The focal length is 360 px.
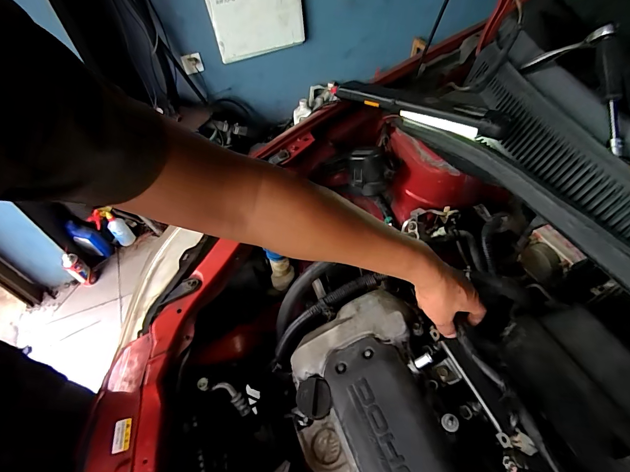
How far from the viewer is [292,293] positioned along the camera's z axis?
0.615 metres

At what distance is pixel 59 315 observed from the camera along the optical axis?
1.540 meters

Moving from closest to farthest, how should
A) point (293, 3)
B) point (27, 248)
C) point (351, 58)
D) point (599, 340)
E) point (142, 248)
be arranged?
point (599, 340)
point (27, 248)
point (293, 3)
point (142, 248)
point (351, 58)

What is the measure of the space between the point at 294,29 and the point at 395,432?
1680 millimetres

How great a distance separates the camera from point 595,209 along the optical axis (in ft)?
1.403

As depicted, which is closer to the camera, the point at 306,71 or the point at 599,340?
the point at 599,340

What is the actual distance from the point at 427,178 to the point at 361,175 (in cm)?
12.3

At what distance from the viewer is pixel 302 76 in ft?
6.053

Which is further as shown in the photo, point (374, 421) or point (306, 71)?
point (306, 71)

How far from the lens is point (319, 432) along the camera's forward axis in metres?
0.575

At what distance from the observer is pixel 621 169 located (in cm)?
41.5

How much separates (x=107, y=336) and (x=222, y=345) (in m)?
1.157

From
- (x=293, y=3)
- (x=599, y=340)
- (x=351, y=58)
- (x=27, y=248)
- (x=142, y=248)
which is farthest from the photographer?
(x=351, y=58)

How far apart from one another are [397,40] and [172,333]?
5.560ft

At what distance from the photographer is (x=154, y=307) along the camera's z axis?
2.012ft

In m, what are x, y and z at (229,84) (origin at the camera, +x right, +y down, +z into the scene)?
(-0.419, -0.747, 1.747)

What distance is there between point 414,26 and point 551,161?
4.624ft

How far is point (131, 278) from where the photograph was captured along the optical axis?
5.352 feet

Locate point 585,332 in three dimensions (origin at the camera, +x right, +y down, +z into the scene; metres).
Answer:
(0.317, 0.114, 0.417)

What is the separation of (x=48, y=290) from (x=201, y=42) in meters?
1.281

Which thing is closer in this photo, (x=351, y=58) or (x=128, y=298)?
(x=128, y=298)

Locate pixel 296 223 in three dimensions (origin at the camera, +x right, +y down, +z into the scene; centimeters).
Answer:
(-1.7, -1.2, 33.5)

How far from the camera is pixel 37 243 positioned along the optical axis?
1.370 m
